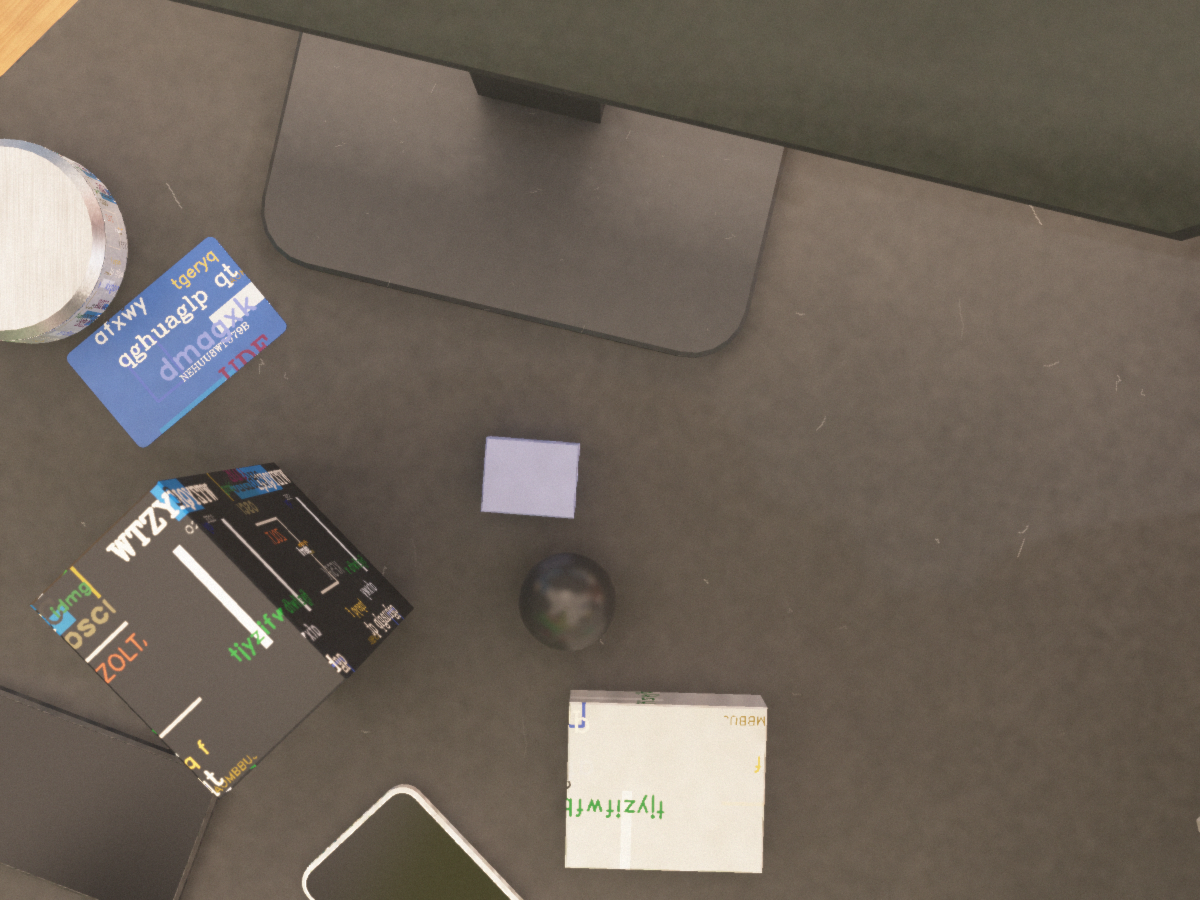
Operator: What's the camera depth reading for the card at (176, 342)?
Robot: 59.9 centimeters from the camera.
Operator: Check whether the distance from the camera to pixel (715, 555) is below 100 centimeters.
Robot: Yes.
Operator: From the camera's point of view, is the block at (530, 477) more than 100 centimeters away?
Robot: No.
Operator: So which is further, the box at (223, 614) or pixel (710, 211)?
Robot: That's pixel (710, 211).
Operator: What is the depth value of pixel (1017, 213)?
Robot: It's roughly 59.8 centimeters from the lens.
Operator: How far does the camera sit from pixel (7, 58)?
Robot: 145.9 centimeters or so.
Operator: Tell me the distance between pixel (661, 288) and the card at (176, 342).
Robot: Approximately 21.7 centimeters.
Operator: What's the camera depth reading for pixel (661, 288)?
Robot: Estimated at 58.9 centimeters.
